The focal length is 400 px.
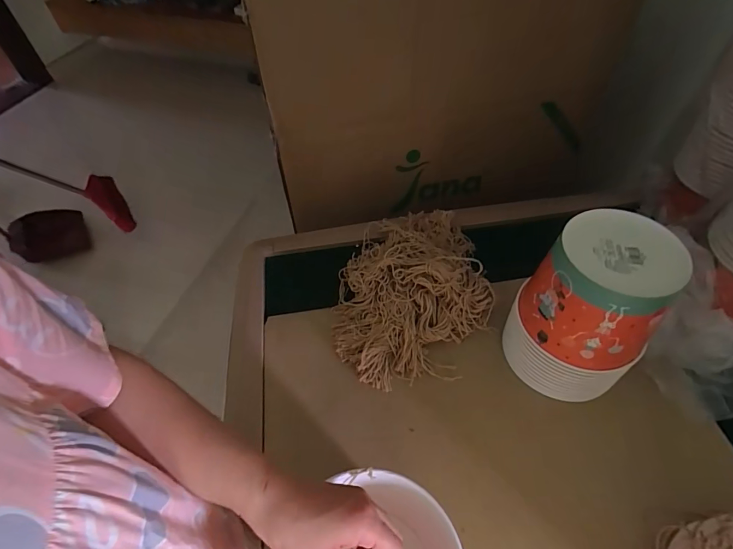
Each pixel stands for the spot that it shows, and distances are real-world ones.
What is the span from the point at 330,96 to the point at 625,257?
1.764ft

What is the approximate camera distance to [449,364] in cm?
59.4

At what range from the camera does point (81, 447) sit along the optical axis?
0.236m

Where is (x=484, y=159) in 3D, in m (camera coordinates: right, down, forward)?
(0.265, -0.257, 0.906)

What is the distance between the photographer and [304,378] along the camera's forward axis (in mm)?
596

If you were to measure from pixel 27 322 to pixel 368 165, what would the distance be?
660 mm

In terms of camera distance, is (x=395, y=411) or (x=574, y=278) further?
(x=395, y=411)

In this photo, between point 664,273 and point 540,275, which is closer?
point 664,273

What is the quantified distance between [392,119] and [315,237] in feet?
0.865

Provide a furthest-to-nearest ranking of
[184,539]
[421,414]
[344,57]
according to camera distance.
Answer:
[344,57] → [421,414] → [184,539]

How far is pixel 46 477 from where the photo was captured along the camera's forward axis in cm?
21.2

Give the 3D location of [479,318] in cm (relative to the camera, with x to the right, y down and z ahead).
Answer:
(17.4, 6.8, 62.0)

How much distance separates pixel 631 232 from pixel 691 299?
175 mm

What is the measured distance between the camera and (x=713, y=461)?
483 mm

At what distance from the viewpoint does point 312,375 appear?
59.9cm

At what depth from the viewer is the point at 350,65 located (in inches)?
26.77

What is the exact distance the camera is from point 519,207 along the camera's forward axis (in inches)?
30.55

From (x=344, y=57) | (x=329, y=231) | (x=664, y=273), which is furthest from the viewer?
(x=329, y=231)

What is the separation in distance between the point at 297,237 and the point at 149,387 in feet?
1.496

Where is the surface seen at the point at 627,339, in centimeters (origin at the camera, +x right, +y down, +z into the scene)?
(29.0, 7.2, 44.9)

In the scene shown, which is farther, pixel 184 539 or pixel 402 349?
pixel 402 349

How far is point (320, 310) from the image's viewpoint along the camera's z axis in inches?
26.18

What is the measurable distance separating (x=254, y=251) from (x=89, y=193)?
4.672 feet
